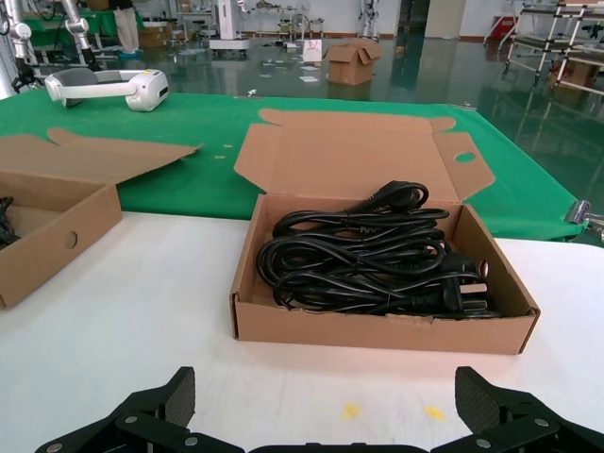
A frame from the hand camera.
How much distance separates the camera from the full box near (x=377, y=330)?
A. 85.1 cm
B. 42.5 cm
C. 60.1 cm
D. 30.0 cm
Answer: D
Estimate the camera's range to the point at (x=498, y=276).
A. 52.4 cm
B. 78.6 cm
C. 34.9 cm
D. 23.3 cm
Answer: C
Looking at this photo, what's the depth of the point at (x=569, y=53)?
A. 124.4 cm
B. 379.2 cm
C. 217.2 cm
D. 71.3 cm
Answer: B
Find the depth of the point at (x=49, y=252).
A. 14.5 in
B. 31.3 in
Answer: A
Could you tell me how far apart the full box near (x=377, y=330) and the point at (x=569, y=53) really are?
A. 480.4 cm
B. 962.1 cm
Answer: A
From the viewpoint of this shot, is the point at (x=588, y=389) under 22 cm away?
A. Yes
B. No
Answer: B
